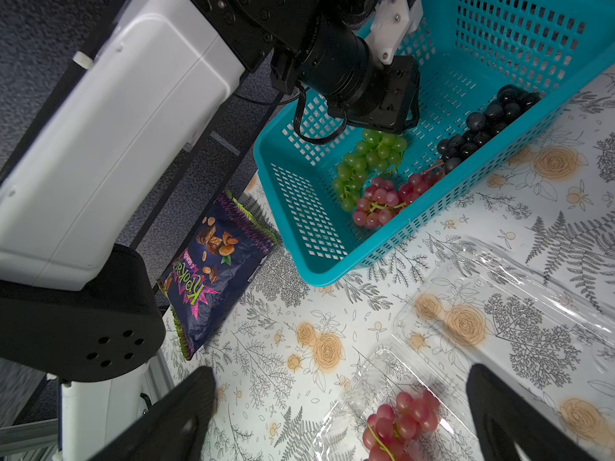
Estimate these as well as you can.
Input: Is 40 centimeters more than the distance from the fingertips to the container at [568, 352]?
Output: Yes
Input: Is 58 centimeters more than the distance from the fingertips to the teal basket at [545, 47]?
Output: Yes
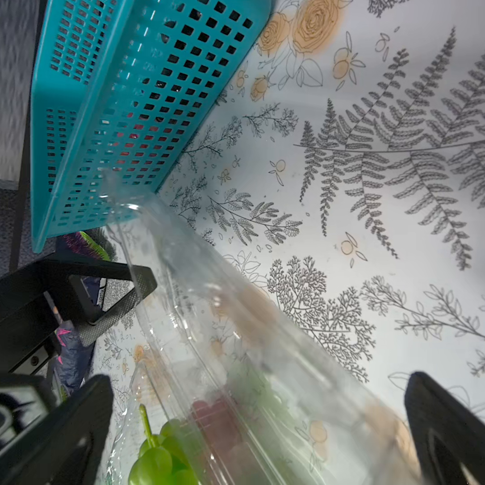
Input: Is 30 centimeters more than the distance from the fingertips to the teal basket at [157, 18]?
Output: Yes
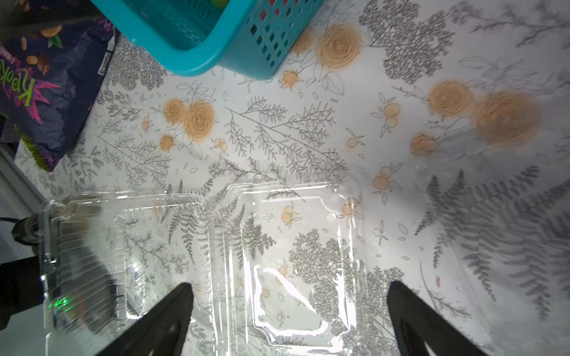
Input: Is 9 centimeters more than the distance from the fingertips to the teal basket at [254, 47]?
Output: No
